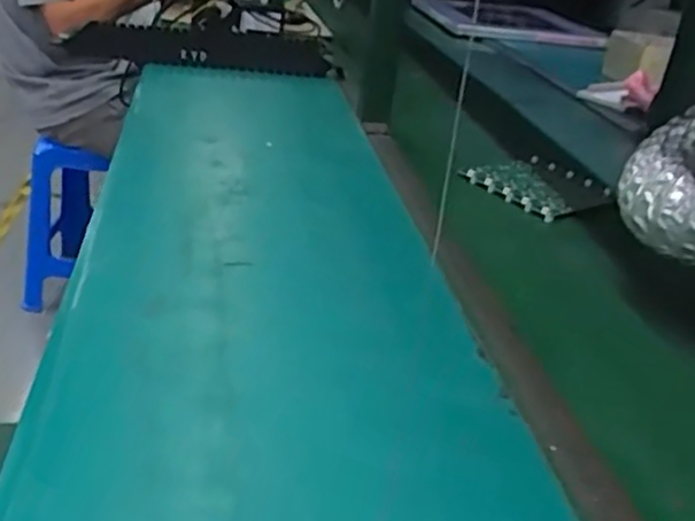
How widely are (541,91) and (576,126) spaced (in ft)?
0.358

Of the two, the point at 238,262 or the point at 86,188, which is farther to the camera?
the point at 86,188

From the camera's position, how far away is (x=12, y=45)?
157.2 cm

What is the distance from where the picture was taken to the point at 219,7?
1.361m

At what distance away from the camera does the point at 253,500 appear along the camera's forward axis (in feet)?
1.292

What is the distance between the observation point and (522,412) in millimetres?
476

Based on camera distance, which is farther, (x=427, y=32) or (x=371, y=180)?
(x=427, y=32)

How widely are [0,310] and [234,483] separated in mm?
1675

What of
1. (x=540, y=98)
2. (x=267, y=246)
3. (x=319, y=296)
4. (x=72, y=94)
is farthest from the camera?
(x=72, y=94)

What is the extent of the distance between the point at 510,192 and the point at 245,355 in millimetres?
433

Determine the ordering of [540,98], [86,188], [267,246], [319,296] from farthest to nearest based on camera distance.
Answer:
[86,188]
[540,98]
[267,246]
[319,296]

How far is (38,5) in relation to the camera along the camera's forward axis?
1.485m

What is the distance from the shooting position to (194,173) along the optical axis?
31.06 inches

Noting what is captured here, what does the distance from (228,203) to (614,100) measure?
818 millimetres

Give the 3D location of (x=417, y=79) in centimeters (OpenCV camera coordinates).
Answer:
(13.2, -34.0, 139.2)

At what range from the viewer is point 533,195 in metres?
0.809

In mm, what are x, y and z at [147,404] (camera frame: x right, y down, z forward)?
(-123, 89, 456)

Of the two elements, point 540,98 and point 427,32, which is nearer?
point 540,98

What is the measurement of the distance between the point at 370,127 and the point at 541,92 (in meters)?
0.564

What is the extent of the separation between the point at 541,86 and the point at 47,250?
4.076ft

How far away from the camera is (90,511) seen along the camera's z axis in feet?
1.234

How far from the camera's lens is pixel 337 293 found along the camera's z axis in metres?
0.580

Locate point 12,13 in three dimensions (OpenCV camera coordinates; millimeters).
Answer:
(-702, -518, 1545)
